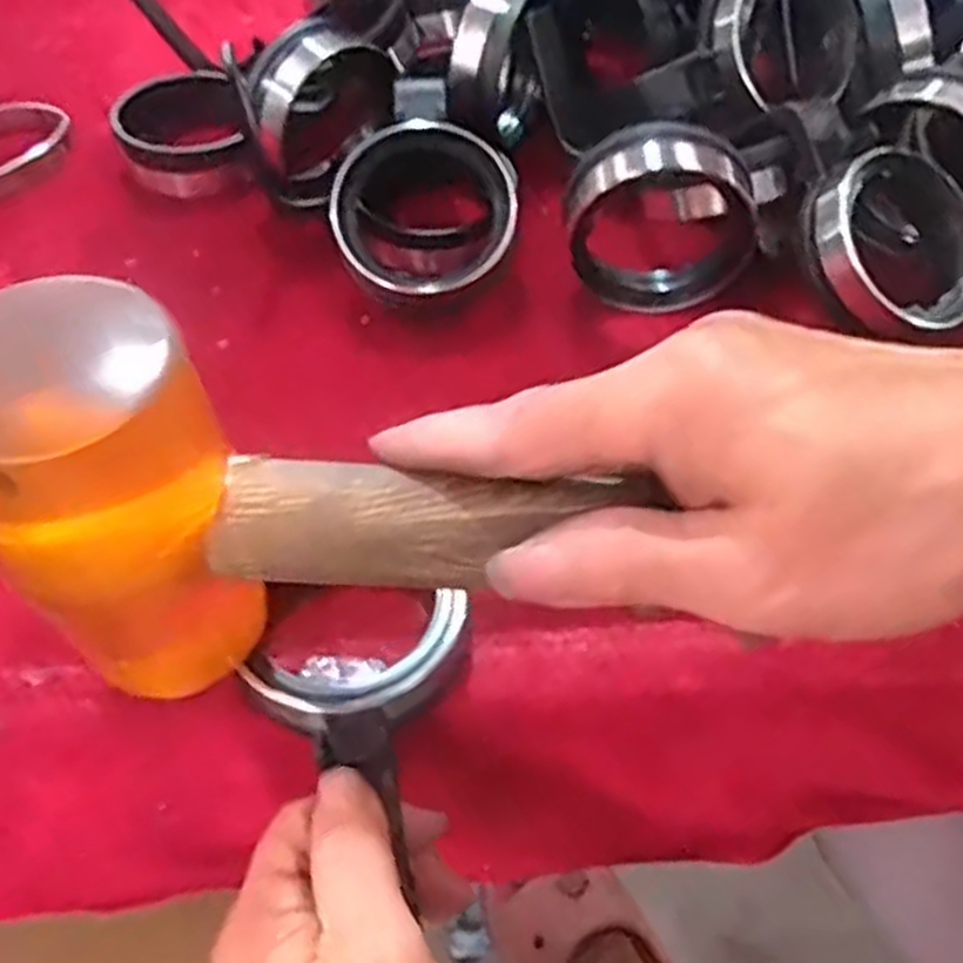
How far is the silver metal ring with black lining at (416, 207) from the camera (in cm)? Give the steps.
Edge pixels: (327, 211), (519, 211)
Physical size ≈ 7.7 cm
Apparent size = 519 − 327 = 192 px
Focal length ≈ 930 px
Distance = focal length × physical size / apparent size = 930 × 7.7 / 192 = 37.3 cm
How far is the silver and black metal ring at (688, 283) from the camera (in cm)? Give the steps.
Edge pixels: (565, 217), (759, 217)
Physical size ≈ 7.4 cm
Apparent size = 759 − 565 = 194 px
Distance = focal length × physical size / apparent size = 930 × 7.4 / 194 = 35.5 cm
